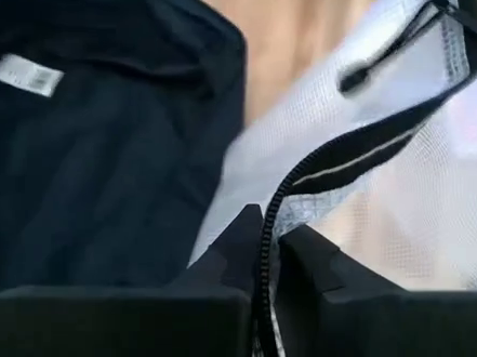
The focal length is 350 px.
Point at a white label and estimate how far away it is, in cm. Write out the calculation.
Location: (32, 77)
Edges: (21, 89), (31, 62)
Apparent size = √((31 - 21)² + (89 - 62)²) = 29 px
Real size ≈ 3.1 cm
Distance from the camera = focal length · real size / apparent size = 350 · 3.1 / 29 = 37.4 cm
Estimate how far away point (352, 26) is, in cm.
37.9
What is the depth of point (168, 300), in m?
0.034
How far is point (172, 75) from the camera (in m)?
0.330
